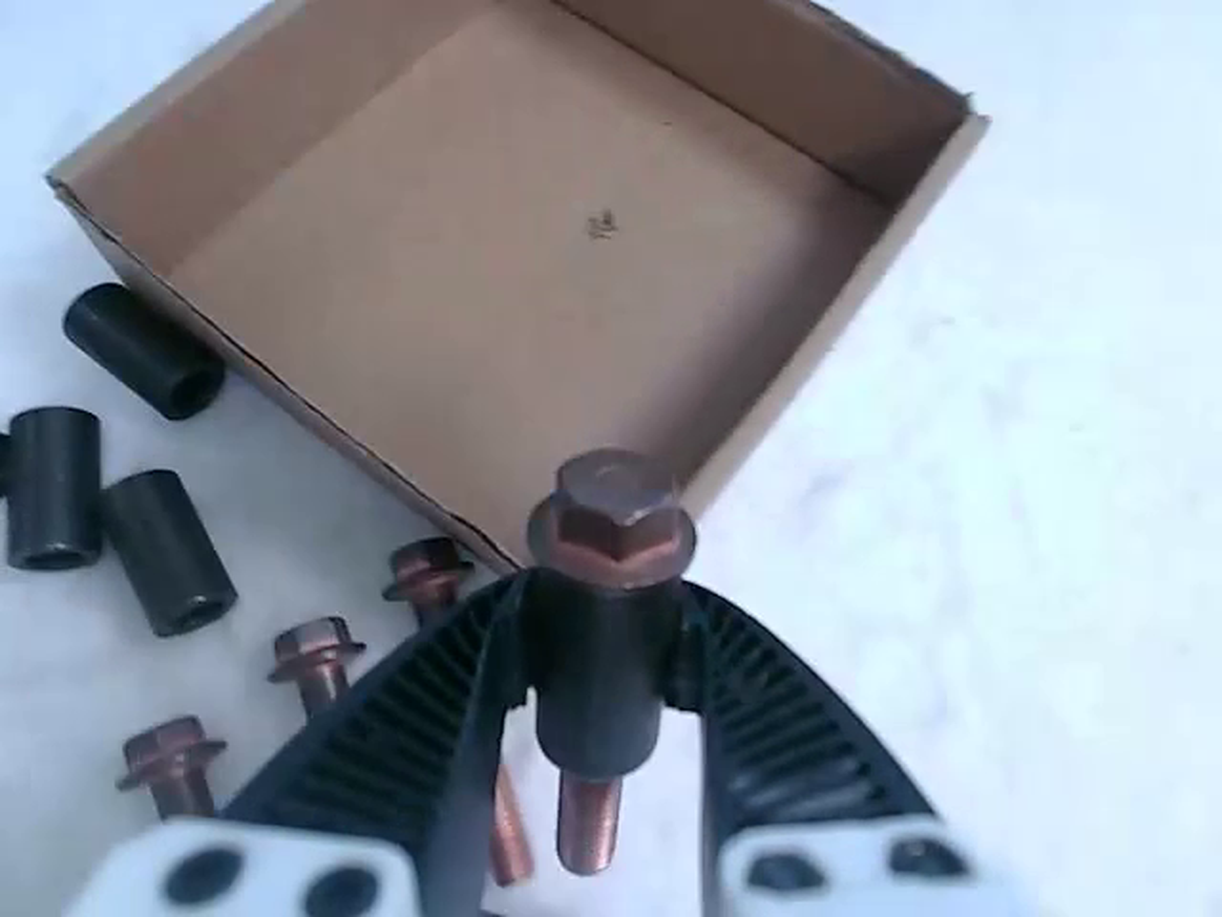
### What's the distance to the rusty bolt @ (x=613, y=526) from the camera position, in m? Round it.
0.10 m

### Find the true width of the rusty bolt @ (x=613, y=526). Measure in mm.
20 mm

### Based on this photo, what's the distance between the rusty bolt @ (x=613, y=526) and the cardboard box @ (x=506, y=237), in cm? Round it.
15 cm

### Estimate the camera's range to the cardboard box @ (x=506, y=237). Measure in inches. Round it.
9 in

